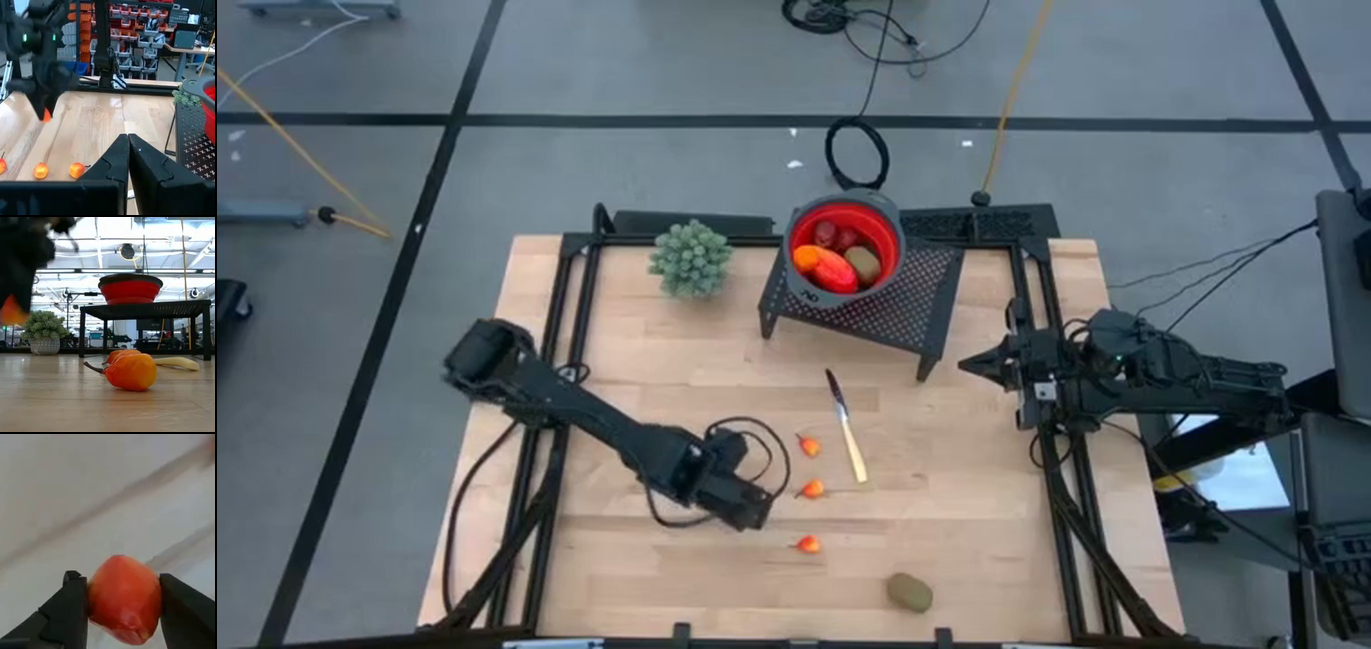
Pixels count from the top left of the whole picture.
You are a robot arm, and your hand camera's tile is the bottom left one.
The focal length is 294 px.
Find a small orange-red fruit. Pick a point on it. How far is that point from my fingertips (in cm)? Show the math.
Where the fingertips would meet: pixel (124, 584), depth ≈ 11.0 cm
Small orange-red fruit: pixel (121, 599), depth ≈ 9.5 cm
Forward = object depth - fingertip depth = 9.5 - 11.0 = -1.5 cm
Right of the fingertips ≈ -0.2 cm
Down from the fingertips ≈ 0.2 cm
Straight-line distance = √(forward² + right² + down²) = √((-1.5)² + (-0.2)² + 0.2²) = 1.5 cm
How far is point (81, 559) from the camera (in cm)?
17.2
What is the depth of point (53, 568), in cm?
16.9
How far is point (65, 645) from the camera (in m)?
0.060
